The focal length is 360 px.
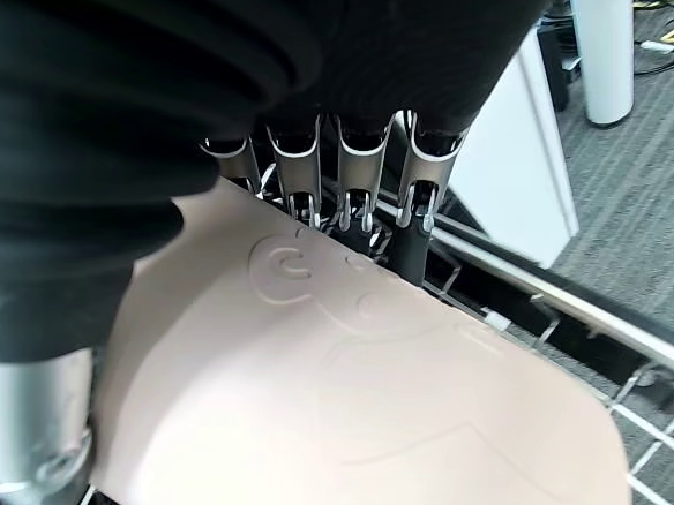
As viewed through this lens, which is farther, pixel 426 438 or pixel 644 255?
pixel 644 255

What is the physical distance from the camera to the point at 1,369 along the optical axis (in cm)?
5.3

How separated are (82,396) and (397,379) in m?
0.063

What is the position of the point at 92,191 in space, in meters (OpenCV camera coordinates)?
(-0.031, -0.008, 0.046)

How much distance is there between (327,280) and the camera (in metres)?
0.094

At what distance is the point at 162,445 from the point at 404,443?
0.160 ft

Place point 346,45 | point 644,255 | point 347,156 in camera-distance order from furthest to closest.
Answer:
point 644,255 > point 347,156 > point 346,45

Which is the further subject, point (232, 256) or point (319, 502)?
point (232, 256)

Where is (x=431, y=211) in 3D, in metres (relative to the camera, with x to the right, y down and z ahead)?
(0.035, -0.015, 0.139)

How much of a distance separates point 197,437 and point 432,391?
51mm

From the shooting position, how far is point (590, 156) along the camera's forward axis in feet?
2.947

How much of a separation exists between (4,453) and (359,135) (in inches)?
4.30

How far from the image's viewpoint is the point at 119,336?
0.075 metres

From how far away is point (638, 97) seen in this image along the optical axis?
2.989 ft

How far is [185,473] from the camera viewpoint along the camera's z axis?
6.7cm

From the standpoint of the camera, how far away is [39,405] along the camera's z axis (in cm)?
5.9

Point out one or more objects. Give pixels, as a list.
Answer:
- plate (352, 400)

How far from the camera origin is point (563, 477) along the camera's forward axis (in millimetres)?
80
